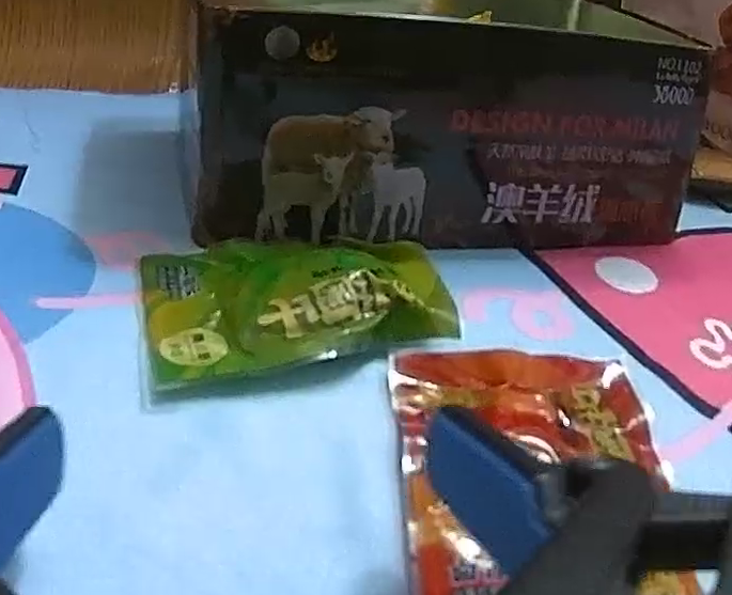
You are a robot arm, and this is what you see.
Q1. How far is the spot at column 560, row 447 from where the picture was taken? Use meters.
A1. ~0.190 m

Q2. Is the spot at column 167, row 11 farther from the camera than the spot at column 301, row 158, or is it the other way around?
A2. the spot at column 167, row 11

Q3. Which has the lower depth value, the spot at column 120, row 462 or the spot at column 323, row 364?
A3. the spot at column 120, row 462

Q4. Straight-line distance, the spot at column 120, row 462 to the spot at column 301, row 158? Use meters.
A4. ~0.121 m

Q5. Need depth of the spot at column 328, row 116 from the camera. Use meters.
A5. ~0.254 m

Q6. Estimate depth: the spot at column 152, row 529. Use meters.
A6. ~0.166 m

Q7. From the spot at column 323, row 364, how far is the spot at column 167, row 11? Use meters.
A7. ~0.291 m

